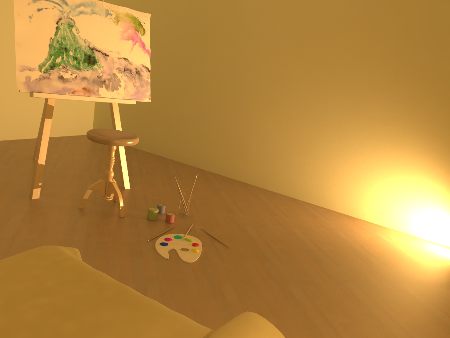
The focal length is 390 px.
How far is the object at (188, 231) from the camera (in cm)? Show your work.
Edge pixels: (193, 224), (182, 239)
Physical size ≈ 12.4 cm
Apparent size = √((193 - 182)² + (239 - 224)²) = 19 px
Depth = focal length · physical size / apparent size = 390 · 12.4 / 19 = 254.5 cm
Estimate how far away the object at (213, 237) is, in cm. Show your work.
Edge pixels: (200, 228), (229, 247)
Physical size ≈ 23.3 cm
Apparent size = √((229 - 200)² + (247 - 228)²) = 35 px
Depth = focal length · physical size / apparent size = 390 · 23.3 / 35 = 259.6 cm
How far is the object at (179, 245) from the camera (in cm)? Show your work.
Edge pixels: (155, 243), (201, 251)
Physical size ≈ 29.1 cm
Apparent size = √((201 - 155)² + (251 - 243)²) = 47 px
Depth = focal length · physical size / apparent size = 390 · 29.1 / 47 = 241.5 cm
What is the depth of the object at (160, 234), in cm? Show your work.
Edge pixels: (146, 241), (173, 227)
Physical size ≈ 19.8 cm
Apparent size = √((173 - 146)² + (241 - 227)²) = 30 px
Depth = focal length · physical size / apparent size = 390 · 19.8 / 30 = 257.4 cm
